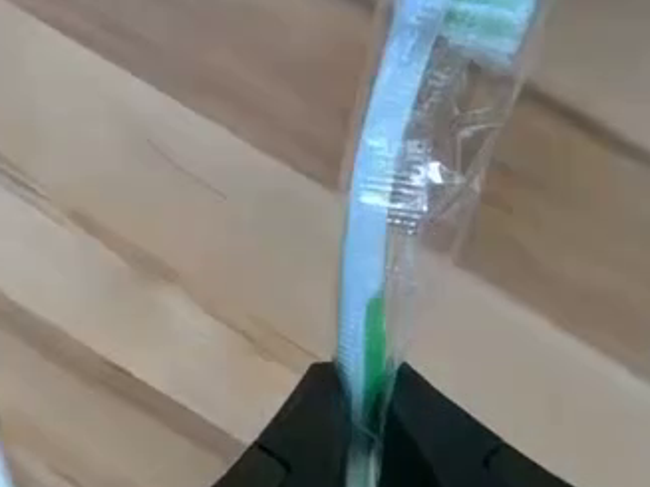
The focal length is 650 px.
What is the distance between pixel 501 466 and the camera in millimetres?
67

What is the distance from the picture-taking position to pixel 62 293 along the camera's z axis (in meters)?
0.196

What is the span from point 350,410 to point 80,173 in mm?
122

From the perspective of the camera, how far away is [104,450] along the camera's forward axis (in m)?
0.219

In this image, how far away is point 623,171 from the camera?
0.452 ft

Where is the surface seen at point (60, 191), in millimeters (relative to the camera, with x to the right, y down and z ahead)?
(-75, -15, 181)

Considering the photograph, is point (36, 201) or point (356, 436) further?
point (36, 201)

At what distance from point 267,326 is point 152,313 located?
37mm

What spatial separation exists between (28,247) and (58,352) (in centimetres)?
3.8

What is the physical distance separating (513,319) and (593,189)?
0.036 meters

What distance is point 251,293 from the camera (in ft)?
0.578

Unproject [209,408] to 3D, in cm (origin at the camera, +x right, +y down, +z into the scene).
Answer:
(-3.6, 5.1, 19.7)

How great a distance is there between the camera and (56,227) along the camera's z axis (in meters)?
0.186

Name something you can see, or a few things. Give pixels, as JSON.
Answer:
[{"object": "clear wrapper", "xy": [394, 215]}]

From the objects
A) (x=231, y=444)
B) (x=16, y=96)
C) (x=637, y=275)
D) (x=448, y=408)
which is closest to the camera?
(x=448, y=408)

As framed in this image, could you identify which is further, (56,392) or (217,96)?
(56,392)

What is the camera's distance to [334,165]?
15.5cm

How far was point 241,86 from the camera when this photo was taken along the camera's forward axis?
0.154 m
